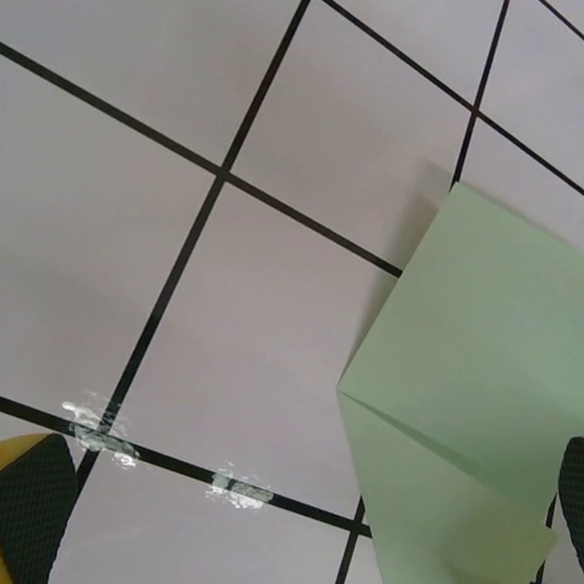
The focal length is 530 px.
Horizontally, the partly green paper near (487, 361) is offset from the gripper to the right.
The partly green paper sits 235mm from the camera.
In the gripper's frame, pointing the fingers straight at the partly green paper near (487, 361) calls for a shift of 78mm right and 69mm down.
